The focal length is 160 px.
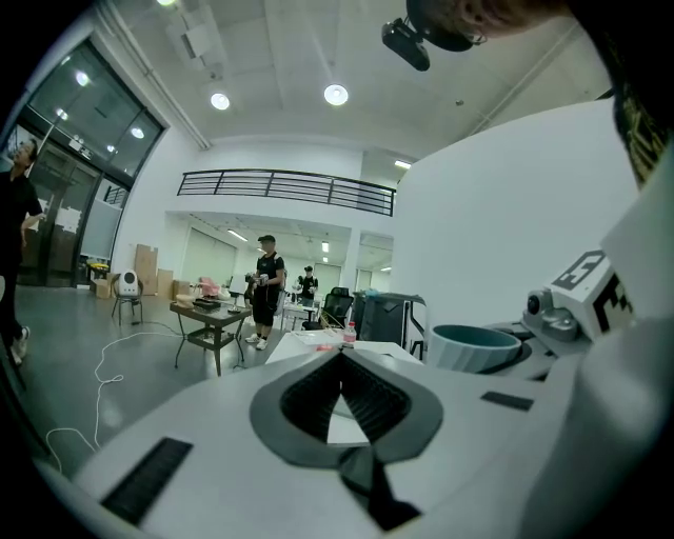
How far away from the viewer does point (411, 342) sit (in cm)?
155.1

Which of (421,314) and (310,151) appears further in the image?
(310,151)

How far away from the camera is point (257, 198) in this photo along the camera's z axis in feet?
10.449

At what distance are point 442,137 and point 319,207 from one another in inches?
147.82

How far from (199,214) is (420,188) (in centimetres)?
509.6

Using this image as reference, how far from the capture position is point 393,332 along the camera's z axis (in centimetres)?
155.5

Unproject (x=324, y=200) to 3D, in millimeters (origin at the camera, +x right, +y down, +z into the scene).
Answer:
(-290, -1642, 3468)

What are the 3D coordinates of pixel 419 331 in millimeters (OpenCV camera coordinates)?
(918, 665, 1607)

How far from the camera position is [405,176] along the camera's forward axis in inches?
115.88

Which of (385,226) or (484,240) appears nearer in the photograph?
(484,240)

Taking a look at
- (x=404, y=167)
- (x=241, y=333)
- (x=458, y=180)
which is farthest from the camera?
(x=404, y=167)

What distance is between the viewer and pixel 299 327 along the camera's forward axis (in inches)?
132.47

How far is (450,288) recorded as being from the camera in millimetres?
1530

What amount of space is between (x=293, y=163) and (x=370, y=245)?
300.9 cm

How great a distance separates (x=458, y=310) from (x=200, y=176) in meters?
6.263

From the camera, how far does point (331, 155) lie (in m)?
3.687

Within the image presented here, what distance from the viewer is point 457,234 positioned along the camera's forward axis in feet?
4.903
